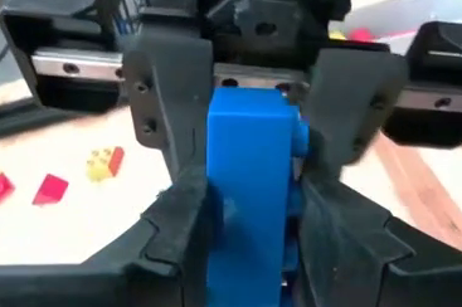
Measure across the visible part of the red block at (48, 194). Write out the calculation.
Actual span: about 3.3 cm
Edge pixels: (44, 204), (58, 177)
Span in pixels = sqrt((58 - 44)^2 + (204 - 177)^2) = 30 px
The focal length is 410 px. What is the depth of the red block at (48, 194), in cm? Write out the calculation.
Depth = focal length * actual span / span in pixels = 410 * 3.3 / 30 = 45.1 cm
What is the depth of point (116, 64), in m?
0.151
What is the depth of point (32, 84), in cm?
16.0
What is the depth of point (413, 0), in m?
0.525
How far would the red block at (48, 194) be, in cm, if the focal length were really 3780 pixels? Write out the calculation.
Depth = focal length * actual span / span in pixels = 3780 * 3.3 / 30 = 415.8 cm
